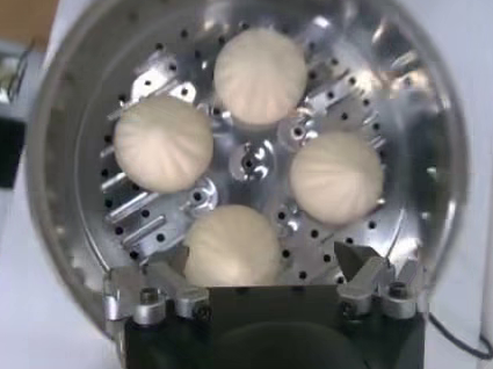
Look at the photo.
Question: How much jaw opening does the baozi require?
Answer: 7.3 cm

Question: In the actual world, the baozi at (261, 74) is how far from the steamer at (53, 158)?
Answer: 16.0 cm

